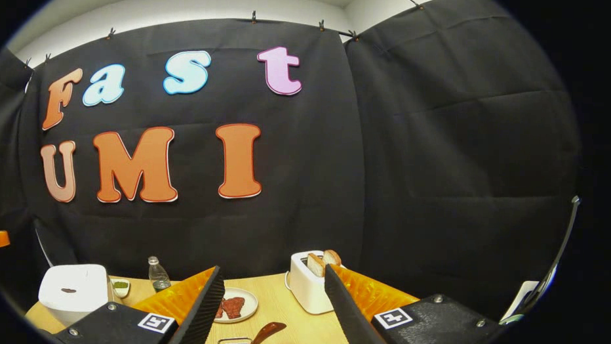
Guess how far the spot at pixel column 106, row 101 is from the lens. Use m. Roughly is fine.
0.50
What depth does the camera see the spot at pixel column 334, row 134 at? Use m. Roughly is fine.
0.91
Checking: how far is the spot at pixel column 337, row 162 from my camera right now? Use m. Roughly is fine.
0.90
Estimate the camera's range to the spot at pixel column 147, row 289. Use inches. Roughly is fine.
19
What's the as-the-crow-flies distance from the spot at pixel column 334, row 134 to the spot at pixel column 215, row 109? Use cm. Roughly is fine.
51
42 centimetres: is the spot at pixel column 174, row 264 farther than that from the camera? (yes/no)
yes
